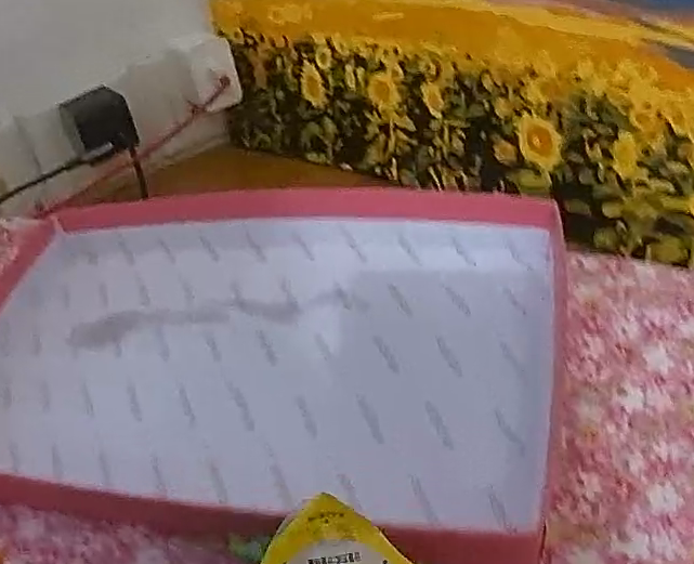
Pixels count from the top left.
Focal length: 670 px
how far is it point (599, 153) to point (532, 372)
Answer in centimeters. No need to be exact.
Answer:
15 centimeters
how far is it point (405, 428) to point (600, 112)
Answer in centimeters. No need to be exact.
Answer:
20 centimeters
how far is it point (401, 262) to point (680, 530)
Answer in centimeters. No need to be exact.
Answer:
18 centimeters
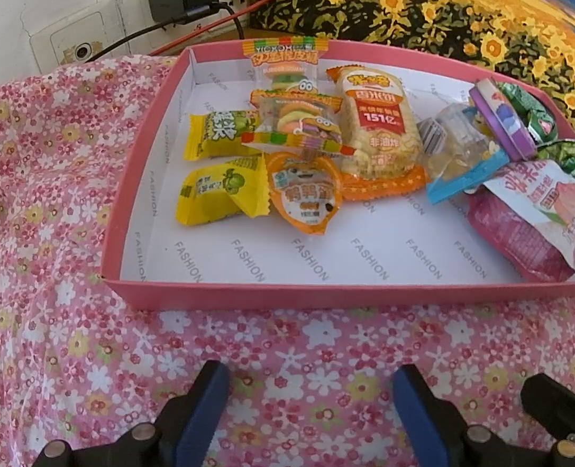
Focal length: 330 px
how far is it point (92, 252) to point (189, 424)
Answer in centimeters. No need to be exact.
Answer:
11 centimeters
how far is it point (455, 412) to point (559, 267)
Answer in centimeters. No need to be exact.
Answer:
9 centimeters
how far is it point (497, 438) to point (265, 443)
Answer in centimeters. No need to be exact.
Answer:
8 centimeters
